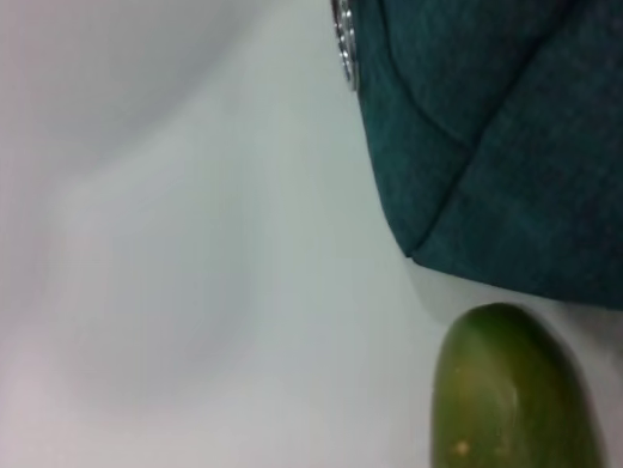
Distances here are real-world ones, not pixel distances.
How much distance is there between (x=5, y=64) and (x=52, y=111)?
0.025m

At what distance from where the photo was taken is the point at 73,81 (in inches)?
9.91

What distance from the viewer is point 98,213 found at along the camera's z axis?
0.239m

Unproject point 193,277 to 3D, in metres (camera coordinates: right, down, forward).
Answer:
(-0.038, 0.014, 0.233)

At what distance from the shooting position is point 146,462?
0.721 ft

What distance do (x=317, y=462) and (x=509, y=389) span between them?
72 millimetres

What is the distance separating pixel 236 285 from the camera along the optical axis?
231 millimetres

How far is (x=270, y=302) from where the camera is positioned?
23.0 cm

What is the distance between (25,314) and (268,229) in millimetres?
79

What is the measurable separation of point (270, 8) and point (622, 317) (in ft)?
0.509

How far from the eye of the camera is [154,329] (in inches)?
9.03

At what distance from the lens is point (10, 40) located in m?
0.257

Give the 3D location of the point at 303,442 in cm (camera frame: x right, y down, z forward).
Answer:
(-0.2, 6.2, 21.9)

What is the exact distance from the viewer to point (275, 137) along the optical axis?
24.3cm

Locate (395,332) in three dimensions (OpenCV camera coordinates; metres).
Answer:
(0.026, 0.031, 0.225)

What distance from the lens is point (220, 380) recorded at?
0.225 meters

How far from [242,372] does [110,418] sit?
41 millimetres

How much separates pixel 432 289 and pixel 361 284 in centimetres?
2.2

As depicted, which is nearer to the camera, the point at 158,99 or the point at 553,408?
the point at 553,408

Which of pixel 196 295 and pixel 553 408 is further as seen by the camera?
pixel 196 295
